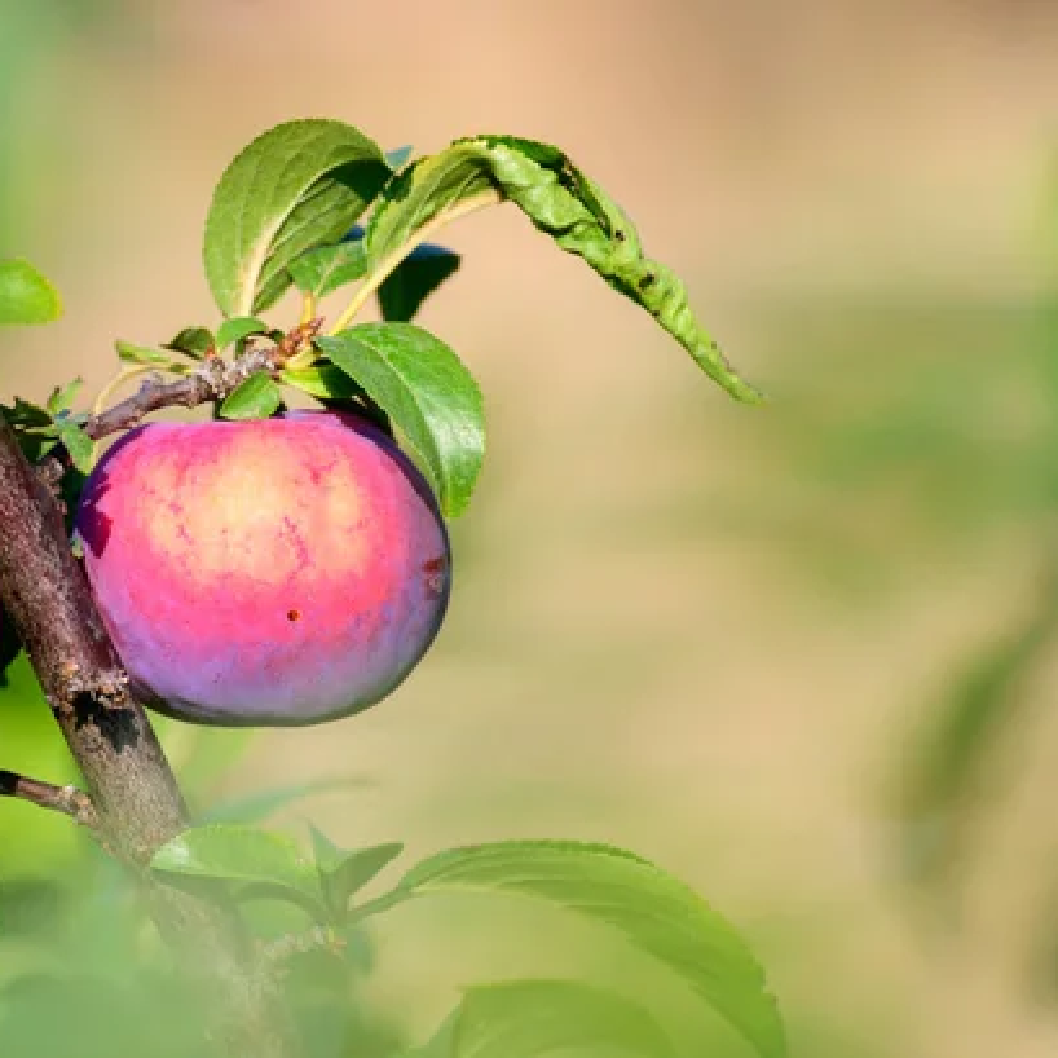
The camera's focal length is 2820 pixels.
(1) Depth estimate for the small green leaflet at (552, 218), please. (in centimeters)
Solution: 35.8 cm
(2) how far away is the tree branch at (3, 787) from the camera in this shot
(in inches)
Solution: 14.6 in
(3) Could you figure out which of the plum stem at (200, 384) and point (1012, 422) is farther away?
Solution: the plum stem at (200, 384)
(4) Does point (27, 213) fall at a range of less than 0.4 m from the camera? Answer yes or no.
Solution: yes
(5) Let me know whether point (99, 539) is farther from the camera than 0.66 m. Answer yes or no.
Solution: no
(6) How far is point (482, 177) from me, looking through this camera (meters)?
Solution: 0.371 m
